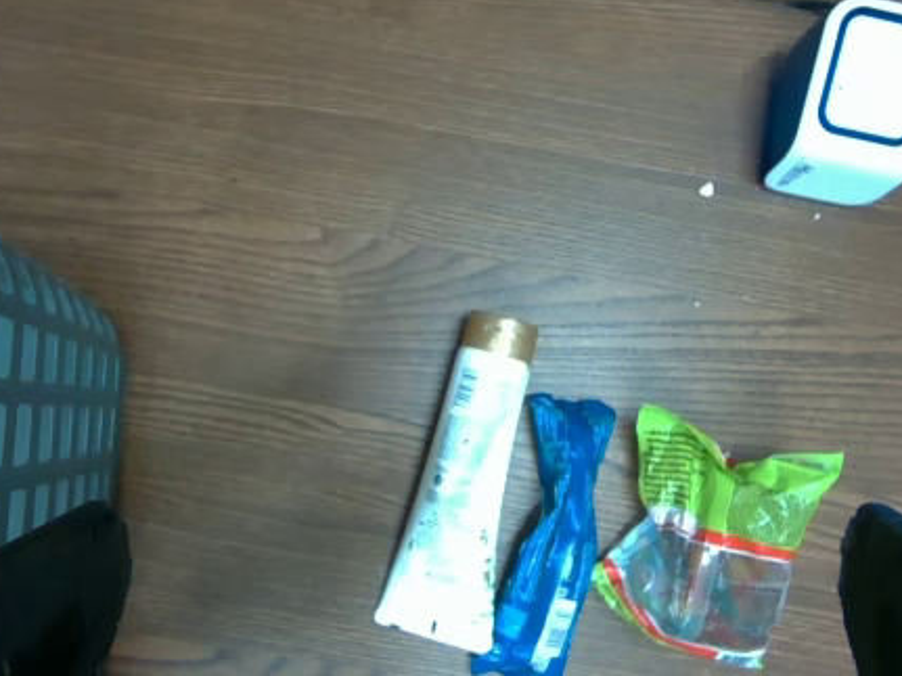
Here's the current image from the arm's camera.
to point at the small packet at column 691, row 578 how must the gripper move in left right and up down
Roughly is fine. Answer: right by 14 cm, down by 27 cm
After going 40 cm forward, am I still short of the small packet at column 691, row 578? Answer: no
